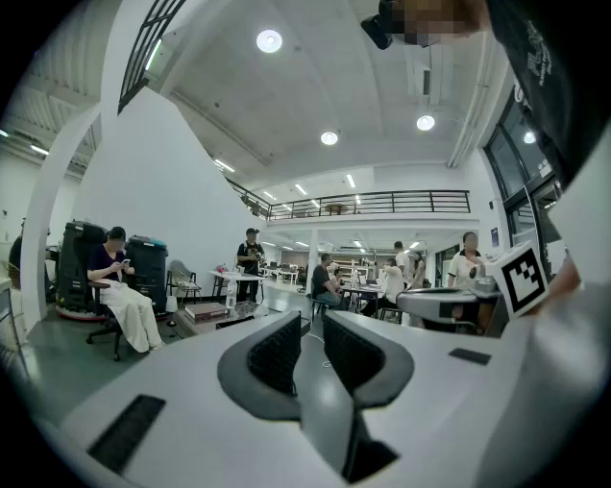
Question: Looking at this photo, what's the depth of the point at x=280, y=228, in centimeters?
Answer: 575.6 cm

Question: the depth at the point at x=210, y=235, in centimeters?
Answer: 272.0 cm

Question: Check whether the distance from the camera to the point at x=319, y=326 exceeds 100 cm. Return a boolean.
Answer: true

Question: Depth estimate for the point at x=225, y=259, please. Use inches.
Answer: 120.5 in

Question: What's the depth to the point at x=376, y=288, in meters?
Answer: 2.240 m

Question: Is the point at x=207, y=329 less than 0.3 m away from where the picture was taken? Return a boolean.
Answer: false

